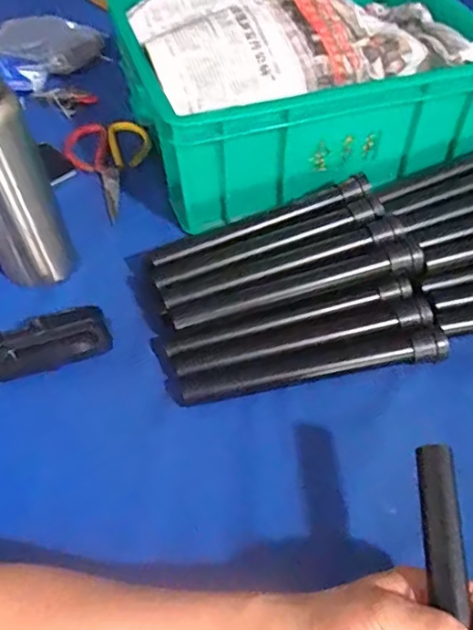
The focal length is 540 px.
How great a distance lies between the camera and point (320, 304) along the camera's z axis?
1.707ft

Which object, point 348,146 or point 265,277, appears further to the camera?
point 348,146

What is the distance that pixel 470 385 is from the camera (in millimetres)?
483

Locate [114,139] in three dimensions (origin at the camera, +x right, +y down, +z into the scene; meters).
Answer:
(-0.154, -0.224, 0.730)

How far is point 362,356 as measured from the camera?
495mm

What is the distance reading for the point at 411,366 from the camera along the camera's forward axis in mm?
492

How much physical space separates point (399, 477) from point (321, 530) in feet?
0.253

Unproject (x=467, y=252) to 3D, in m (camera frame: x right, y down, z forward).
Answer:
(0.237, -0.064, 0.539)

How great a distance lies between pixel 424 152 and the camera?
2.063ft

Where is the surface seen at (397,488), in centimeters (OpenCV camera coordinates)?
(13.1, 14.1, 42.3)

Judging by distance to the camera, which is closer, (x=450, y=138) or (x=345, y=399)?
(x=345, y=399)

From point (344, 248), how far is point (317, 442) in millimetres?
196

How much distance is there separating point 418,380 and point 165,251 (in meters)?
0.279

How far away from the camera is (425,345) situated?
491 mm

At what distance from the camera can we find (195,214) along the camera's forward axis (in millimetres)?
603

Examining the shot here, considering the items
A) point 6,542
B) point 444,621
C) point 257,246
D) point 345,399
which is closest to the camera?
point 444,621

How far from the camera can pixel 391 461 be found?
43.7cm

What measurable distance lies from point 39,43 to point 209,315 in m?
0.518

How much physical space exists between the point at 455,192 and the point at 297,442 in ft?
1.098

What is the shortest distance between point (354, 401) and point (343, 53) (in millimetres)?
374

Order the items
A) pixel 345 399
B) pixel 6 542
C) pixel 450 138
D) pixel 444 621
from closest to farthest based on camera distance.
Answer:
1. pixel 444 621
2. pixel 6 542
3. pixel 345 399
4. pixel 450 138

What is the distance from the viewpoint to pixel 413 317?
507 mm

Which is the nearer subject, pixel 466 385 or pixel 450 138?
pixel 466 385
